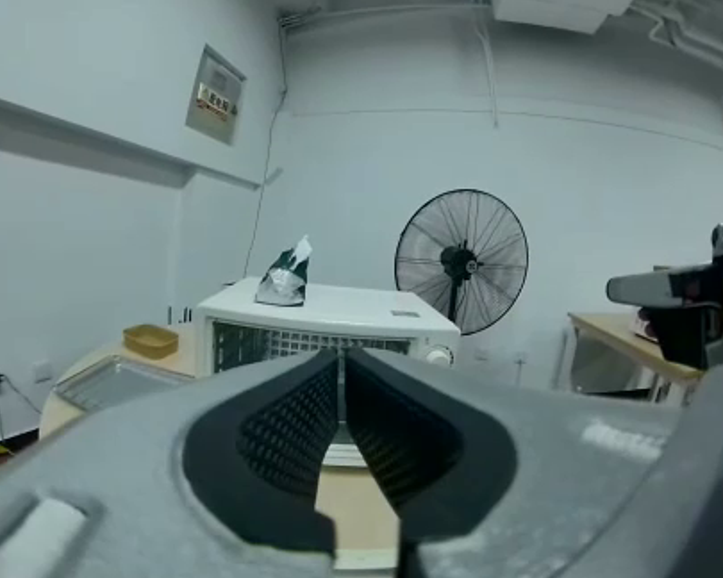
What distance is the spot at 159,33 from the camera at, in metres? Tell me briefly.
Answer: Looks like 0.74 metres.
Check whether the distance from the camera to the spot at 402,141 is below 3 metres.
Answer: yes
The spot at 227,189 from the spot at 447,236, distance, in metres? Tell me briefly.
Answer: They're about 1.50 metres apart.
